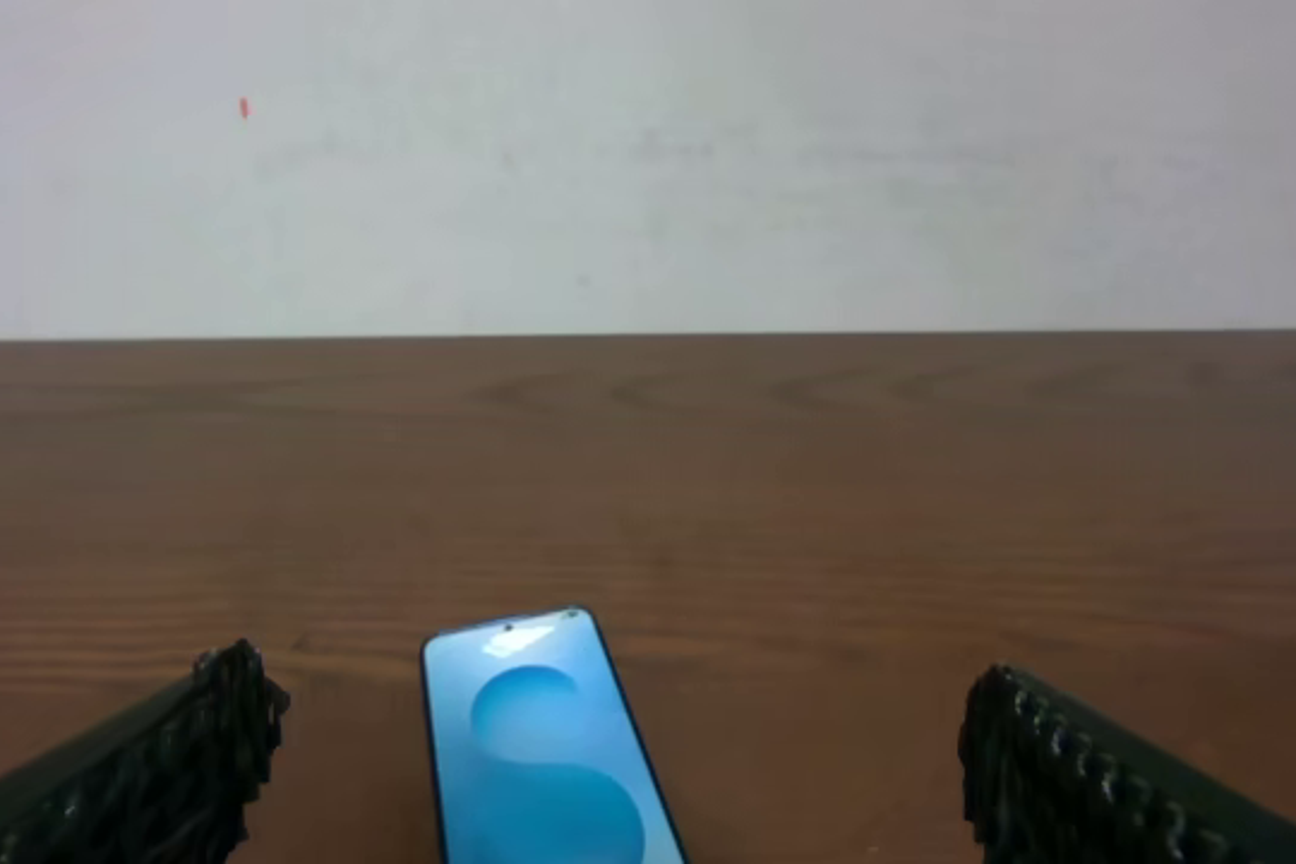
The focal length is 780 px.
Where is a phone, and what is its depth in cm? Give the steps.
Position in the image: (541, 764)
Edges: (433, 758), (636, 734)
Apparent span = sqrt((636 - 433)**2 + (758 - 734)**2) = 204 px
True span ~ 7.3 cm
Distance = focal length * true span / apparent span = 780 * 7.3 / 204 = 27.9 cm
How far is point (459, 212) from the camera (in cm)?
57.6
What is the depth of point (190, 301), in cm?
59.2
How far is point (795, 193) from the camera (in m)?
0.589
